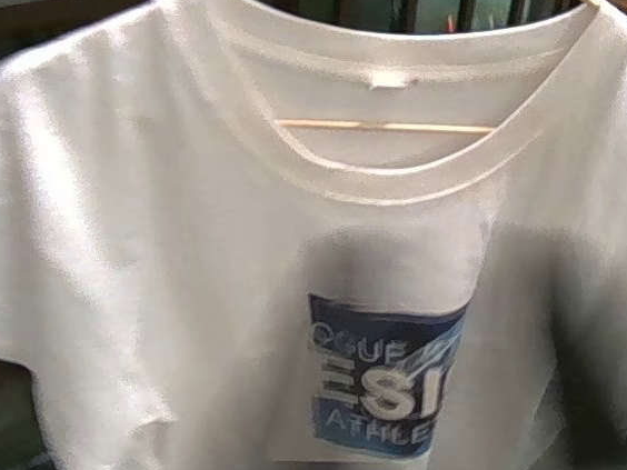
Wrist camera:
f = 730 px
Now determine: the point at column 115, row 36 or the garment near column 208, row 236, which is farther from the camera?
the garment near column 208, row 236
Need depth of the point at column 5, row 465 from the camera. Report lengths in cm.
115.3 centimetres
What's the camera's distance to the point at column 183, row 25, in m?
0.414 metres
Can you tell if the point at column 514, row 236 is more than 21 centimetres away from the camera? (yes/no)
yes
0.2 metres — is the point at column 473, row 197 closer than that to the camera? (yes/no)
no
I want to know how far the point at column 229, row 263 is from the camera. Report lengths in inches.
20.4 inches
